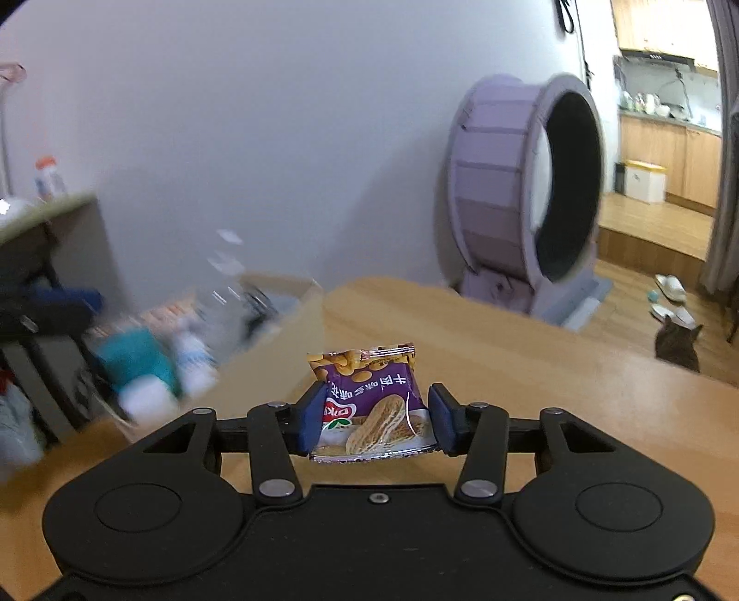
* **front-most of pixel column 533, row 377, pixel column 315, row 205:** pixel column 533, row 377
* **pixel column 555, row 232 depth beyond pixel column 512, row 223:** 0.490 metres
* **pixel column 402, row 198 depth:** 1.067 metres
